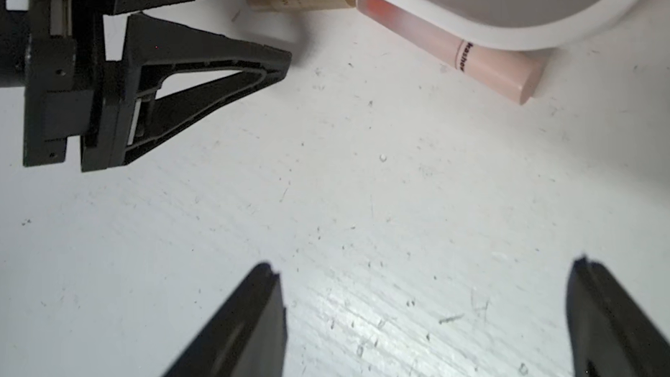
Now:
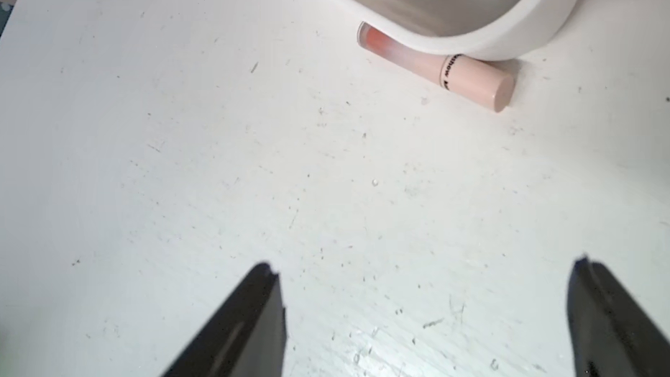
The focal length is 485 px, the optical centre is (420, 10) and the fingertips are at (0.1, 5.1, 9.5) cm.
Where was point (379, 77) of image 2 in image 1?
[388, 39]
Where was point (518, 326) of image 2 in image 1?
[552, 329]
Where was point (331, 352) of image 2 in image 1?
[330, 341]
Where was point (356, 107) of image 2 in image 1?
[361, 70]
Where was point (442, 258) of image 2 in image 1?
[463, 248]
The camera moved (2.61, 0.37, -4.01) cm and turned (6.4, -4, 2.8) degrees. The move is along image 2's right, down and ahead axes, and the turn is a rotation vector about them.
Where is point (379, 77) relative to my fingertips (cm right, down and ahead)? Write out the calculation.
Same point in image 1: (388, 39)
Lens distortion: small
With the camera's turn undone = (388, 39) rotated by (-6.4, 4, -2.8) degrees = (425, 95)
Disparity in x = 425 − 379 = 46 px
Pixels from centre = 425 − 420 = 5 px
Depth = (focal length × move right − pixels from centre × move ahead) / disparity = (485 × 2.61 − 5 × (-4.01)) / 46 = (1265.85 − (-20.05)) / 46 = 1285.9 / 46 = 28.0 cm
Right of the camera ≈ -2.4 cm
Down from the camera ≈ 3.6 cm
From the fingertips = (right, down, depth) − fingertips = (-2.4, 3.6, 28.0) − (0.1, 5.1, 9.5) = (-2.5, -1.5, 18.5) cm
Between the fingers? no
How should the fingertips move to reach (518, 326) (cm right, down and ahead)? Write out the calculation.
Same point in image 1: (552, 329)
Lens distortion: small
With the camera's turn undone = (552, 329) rotated by (-6.4, 4, -2.8) degrees = (621, 414)
Disparity in x = 621 − 518 = 103 px
Pixels from centre = 621 − 420 = 201 px
Depth = (focal length × move right − pixels from centre × move ahead) / disparity = (485 × 2.61 − 201 × (-4.01)) / 103 = (1265.85 − (-806.01)) / 103 = 2071.86 / 103 = 20.1 cm
Right of the camera ≈ 4.1 cm
Down from the camera ≈ 12.2 cm
From the fingertips = (right, down, depth) − fingertips = (4.1, 12.2, 20.1) − (0.1, 5.1, 9.5) = (4.0, 7.1, 10.6) cm
Between the fingers? no
